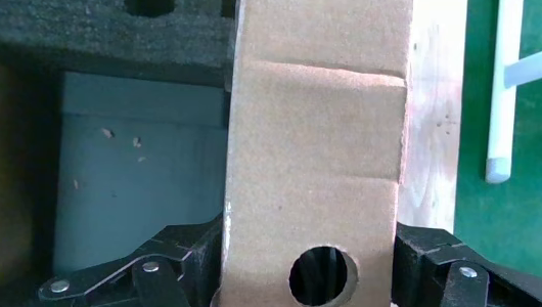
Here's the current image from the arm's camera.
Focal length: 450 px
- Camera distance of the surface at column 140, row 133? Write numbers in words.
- Forty-eight centimetres.
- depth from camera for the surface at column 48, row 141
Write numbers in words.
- Forty-seven centimetres.
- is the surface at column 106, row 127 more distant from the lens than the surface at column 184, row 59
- Yes.
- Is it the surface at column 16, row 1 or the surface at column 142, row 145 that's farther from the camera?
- The surface at column 142, row 145.
